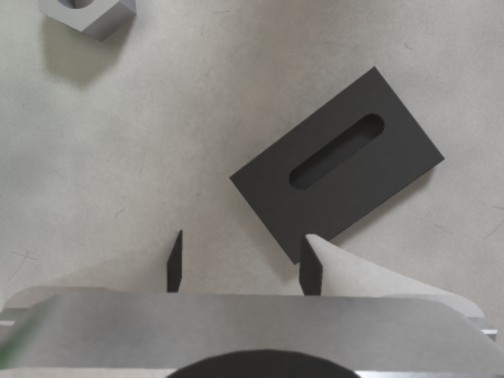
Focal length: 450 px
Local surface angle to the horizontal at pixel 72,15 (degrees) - 0°
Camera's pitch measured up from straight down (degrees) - 9°
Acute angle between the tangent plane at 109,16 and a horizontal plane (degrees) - 89°
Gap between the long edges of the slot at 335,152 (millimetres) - 9 millimeters
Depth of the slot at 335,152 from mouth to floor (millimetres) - 7 millimeters
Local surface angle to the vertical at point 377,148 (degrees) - 90°
